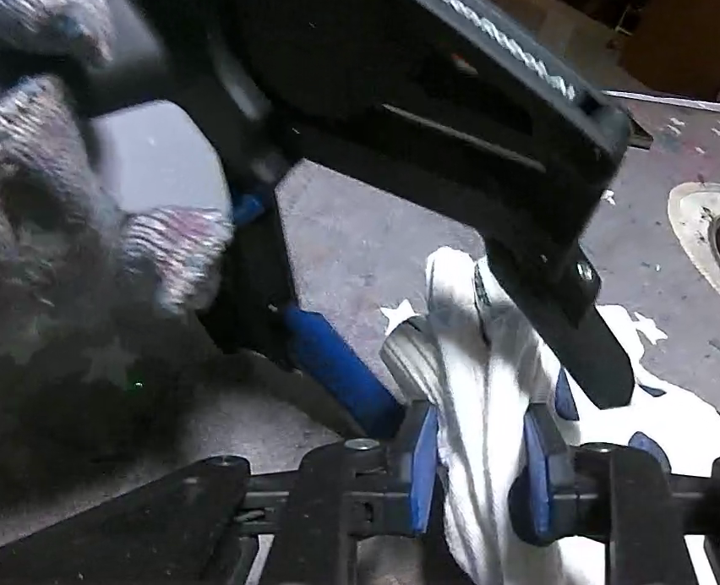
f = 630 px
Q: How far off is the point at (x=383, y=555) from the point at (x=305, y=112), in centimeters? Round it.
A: 14 cm
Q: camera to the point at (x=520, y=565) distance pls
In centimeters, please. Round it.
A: 13 cm
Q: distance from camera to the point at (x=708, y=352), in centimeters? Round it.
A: 32 cm
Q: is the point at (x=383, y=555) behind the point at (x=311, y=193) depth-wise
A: nope
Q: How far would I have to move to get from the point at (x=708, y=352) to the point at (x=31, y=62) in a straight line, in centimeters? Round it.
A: 35 cm
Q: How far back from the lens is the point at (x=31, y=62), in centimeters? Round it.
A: 10 cm
